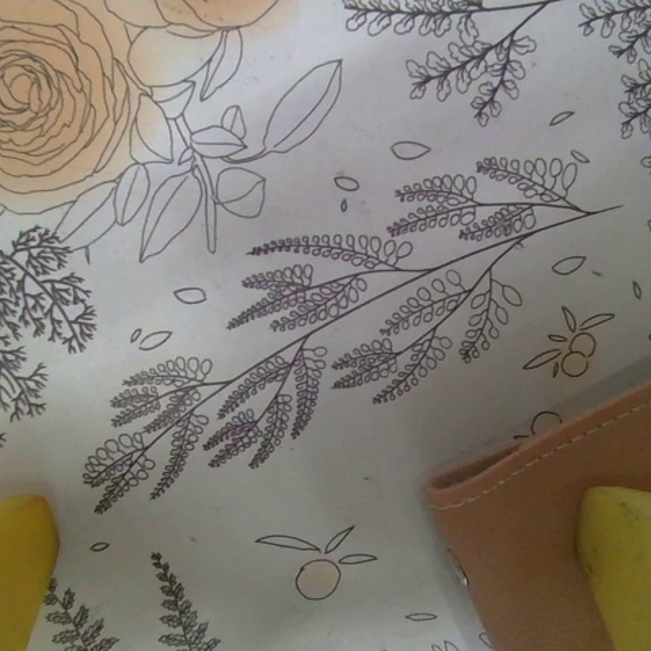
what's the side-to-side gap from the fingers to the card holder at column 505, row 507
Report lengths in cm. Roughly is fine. 3 cm right
